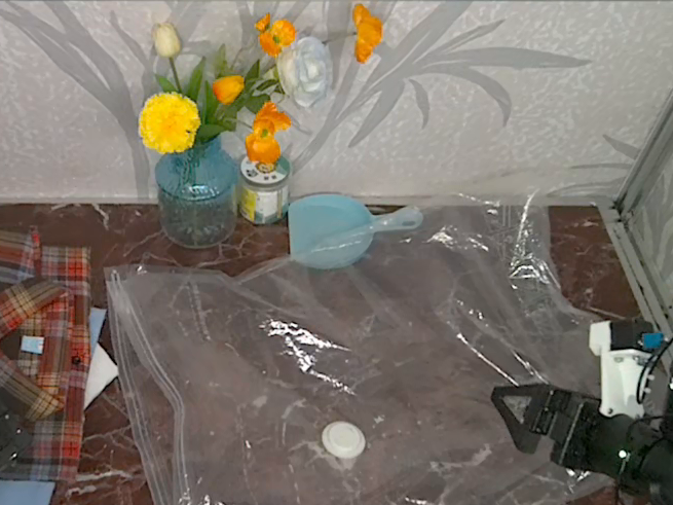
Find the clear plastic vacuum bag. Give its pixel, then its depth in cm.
(312, 439), 96.3 cm
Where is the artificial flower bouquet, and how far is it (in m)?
(368, 31), 0.952 m
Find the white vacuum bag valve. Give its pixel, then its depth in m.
(341, 438), 0.949 m
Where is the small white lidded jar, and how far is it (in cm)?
(262, 188), 116.2 cm
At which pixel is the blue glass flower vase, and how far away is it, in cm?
(197, 182), 111.1 cm
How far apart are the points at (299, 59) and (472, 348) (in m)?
0.463
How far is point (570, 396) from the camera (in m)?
0.690
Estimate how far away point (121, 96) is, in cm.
111.6
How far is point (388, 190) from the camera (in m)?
1.268
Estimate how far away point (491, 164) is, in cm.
123.2
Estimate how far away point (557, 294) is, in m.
1.096
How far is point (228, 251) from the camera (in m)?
1.179
